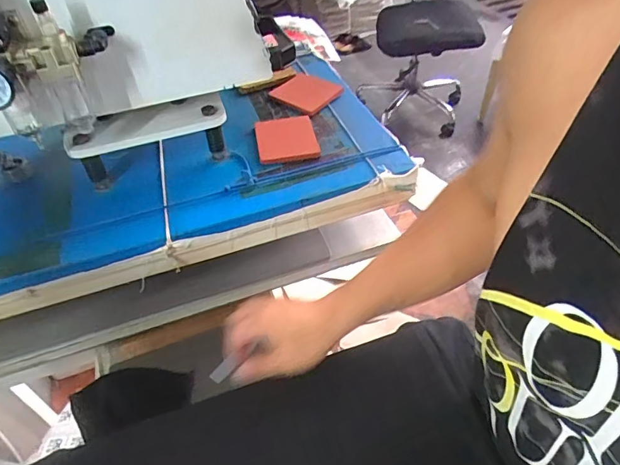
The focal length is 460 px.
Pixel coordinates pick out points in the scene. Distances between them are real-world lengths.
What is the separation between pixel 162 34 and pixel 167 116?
0.092 meters

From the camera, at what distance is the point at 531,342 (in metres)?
0.279

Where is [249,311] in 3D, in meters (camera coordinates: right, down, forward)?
(-0.069, 0.089, 0.522)

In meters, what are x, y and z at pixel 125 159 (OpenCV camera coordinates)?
(-0.238, -0.094, 0.593)

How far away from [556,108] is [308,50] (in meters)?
0.637

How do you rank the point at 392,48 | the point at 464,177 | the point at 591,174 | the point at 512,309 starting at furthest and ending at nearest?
the point at 392,48 > the point at 464,177 > the point at 512,309 > the point at 591,174

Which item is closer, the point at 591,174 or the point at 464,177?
the point at 591,174

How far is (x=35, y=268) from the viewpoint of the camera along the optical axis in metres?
0.489

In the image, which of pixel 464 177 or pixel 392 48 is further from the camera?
pixel 392 48

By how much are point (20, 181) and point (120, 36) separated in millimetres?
249

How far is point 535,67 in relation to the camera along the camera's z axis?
0.868 ft

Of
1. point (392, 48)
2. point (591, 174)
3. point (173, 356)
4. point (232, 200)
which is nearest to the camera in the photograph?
point (591, 174)

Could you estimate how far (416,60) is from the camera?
7.860 ft

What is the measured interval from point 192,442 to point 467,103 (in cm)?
257.1

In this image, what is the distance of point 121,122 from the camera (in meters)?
0.541

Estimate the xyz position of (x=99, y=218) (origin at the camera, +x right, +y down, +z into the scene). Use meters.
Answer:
(-0.246, -0.017, 0.538)

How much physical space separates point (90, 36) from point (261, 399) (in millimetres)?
405

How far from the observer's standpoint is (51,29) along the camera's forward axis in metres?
0.416

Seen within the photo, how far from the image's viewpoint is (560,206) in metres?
0.236

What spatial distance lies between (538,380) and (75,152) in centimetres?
51.4

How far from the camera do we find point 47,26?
1.355 ft

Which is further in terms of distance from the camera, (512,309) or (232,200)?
(232,200)

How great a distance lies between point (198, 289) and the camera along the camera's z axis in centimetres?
61.3
